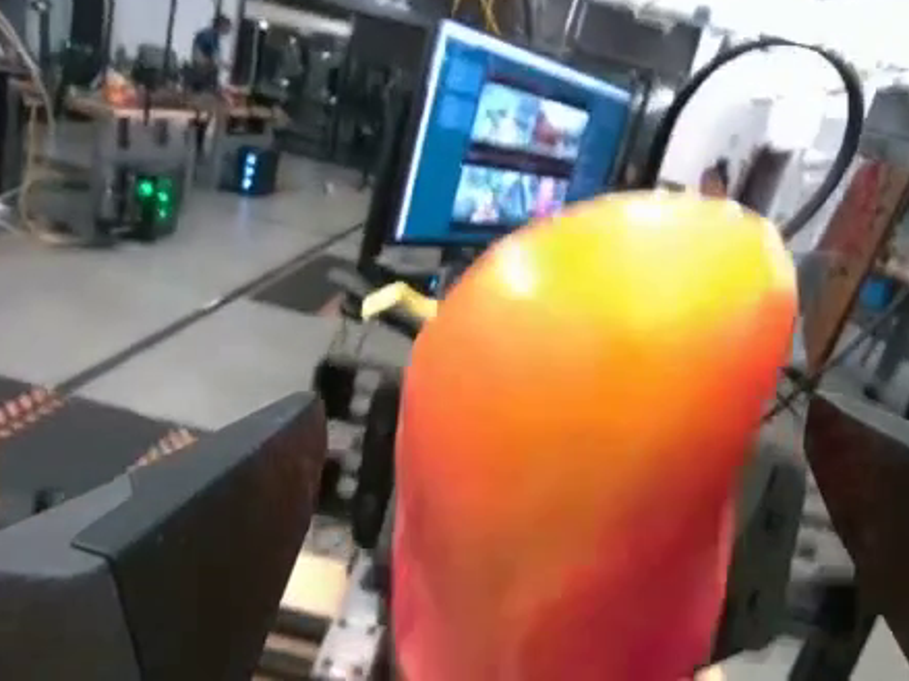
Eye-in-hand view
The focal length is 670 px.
jaw tip to the mango at column 599, row 412 distance: 1.5 cm
